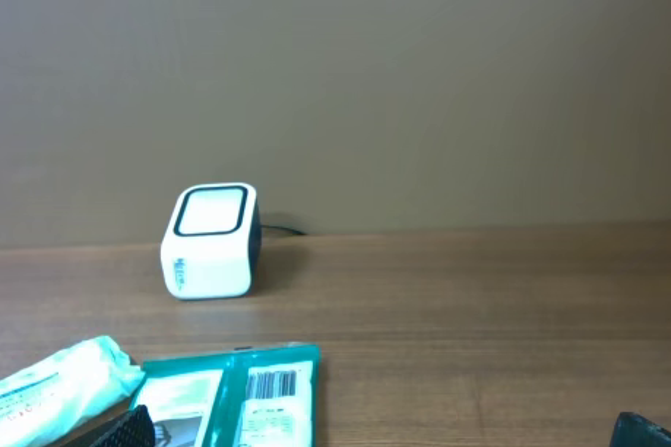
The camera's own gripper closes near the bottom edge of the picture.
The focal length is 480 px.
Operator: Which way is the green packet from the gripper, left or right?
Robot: left
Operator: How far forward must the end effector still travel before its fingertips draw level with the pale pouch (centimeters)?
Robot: roughly 18.2 centimeters
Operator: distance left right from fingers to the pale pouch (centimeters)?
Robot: 24.0 centimeters left
